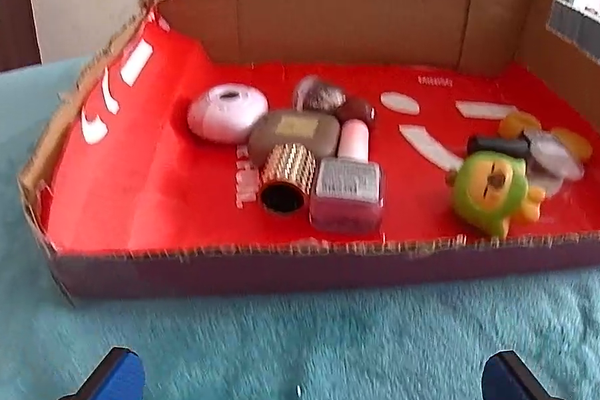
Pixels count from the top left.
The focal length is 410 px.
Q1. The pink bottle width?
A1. 1.3 in

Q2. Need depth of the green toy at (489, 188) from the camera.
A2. 7.3 in

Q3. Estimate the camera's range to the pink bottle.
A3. 7.5 in

